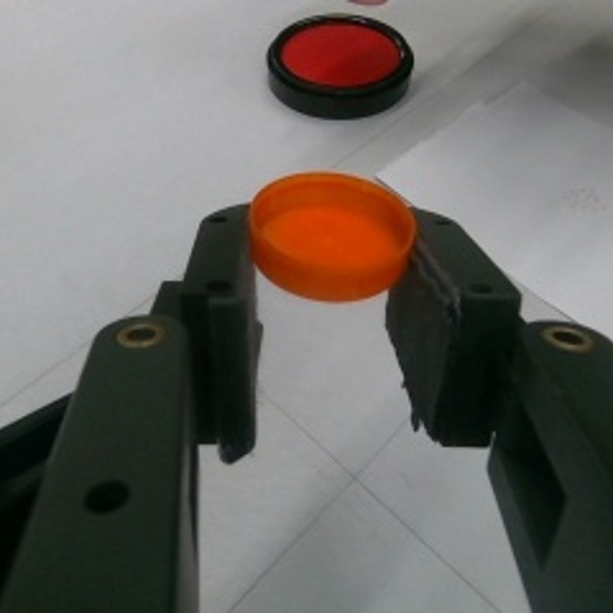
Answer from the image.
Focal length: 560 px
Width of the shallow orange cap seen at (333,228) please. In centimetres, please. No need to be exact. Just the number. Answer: 3
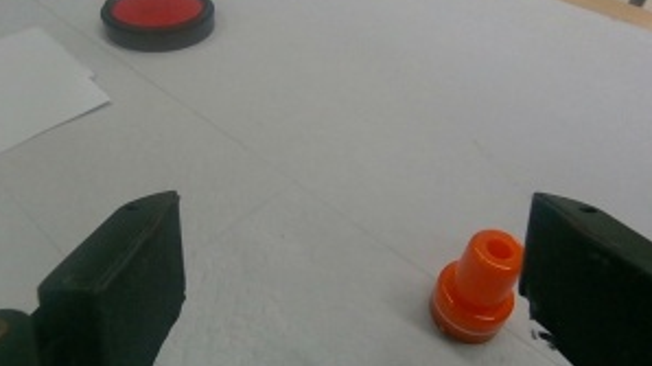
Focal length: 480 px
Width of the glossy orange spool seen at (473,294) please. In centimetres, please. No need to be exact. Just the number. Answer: 2
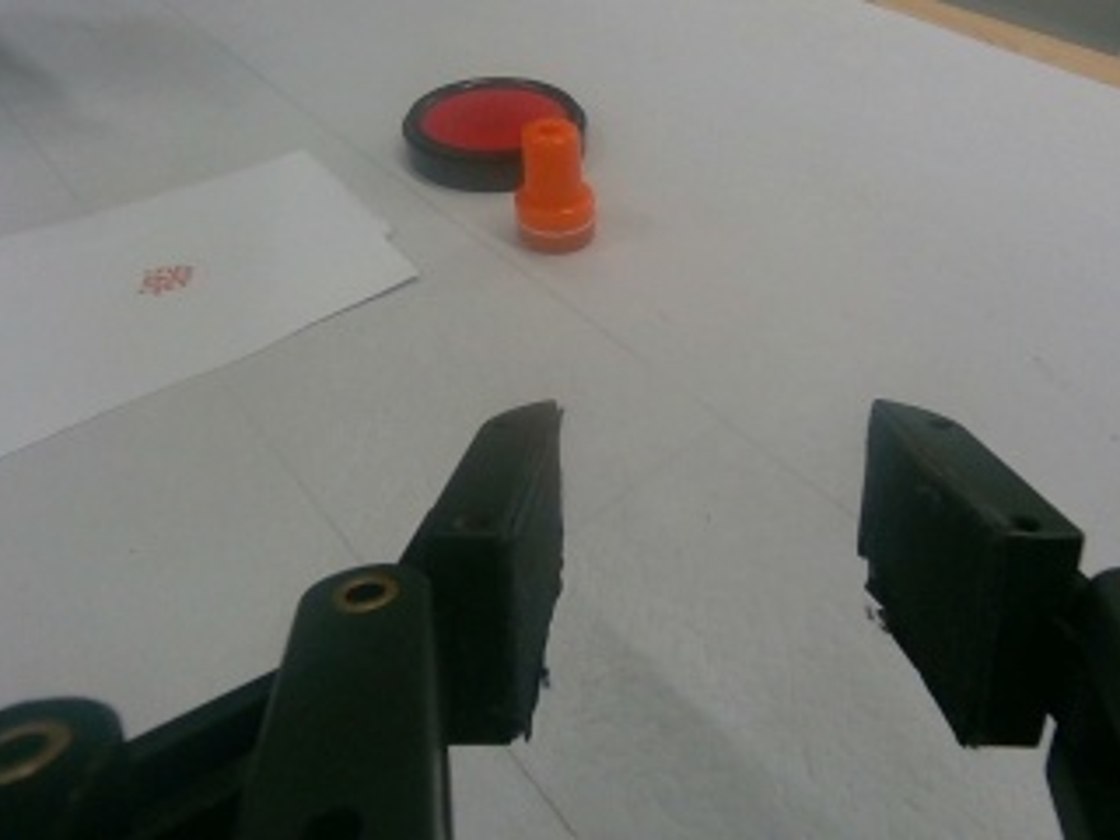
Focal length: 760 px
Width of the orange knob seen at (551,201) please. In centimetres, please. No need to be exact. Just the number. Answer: 2
